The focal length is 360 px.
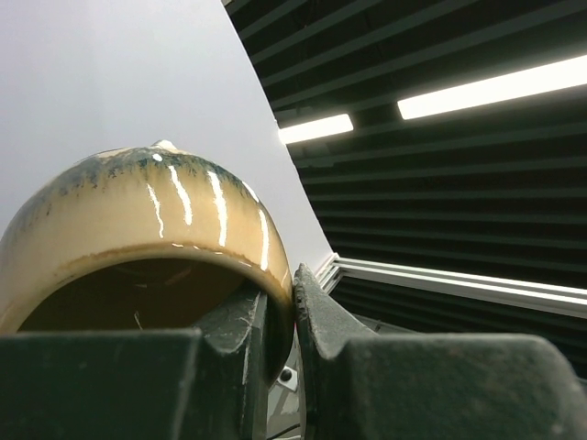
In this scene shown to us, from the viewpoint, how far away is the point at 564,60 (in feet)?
4.672

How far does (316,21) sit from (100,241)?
227.4 centimetres

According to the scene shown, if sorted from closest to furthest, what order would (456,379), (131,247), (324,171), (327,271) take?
1. (456,379)
2. (131,247)
3. (327,271)
4. (324,171)

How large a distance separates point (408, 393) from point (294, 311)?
62 mm

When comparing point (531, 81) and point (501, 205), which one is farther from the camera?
point (501, 205)

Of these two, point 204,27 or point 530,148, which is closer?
point 204,27

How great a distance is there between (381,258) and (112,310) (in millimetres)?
3011

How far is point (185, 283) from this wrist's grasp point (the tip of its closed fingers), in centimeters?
4.4

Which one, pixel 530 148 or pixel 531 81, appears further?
pixel 530 148

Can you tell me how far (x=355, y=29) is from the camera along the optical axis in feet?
6.373

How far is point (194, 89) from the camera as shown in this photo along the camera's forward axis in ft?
1.928

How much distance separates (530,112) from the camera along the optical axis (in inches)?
68.50

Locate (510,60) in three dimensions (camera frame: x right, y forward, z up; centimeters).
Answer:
(100.5, 159.7, 72.6)

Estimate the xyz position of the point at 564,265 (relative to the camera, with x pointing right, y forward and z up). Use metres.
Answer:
(1.646, 2.106, -0.255)

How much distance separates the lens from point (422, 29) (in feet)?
5.721

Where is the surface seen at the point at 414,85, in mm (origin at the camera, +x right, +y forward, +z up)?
(692, 1944, 743)

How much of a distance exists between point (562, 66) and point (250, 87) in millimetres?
1464

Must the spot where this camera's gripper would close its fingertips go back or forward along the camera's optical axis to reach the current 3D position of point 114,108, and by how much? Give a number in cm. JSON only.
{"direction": "forward", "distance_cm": 35.8}

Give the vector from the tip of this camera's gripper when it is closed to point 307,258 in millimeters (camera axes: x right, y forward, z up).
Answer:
(49, 667, -62)

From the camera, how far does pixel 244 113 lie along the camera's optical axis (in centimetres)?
65.8

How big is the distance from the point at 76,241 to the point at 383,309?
3347 mm

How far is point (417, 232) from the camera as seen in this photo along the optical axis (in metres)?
2.587

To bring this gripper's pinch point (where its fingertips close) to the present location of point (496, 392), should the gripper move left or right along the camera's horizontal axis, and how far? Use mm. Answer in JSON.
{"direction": "right", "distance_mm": 20}

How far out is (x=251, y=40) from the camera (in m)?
2.444

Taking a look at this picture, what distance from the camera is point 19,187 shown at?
0.445 meters

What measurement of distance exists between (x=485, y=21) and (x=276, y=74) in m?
1.330

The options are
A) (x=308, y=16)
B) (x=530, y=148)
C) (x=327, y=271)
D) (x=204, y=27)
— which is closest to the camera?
(x=204, y=27)
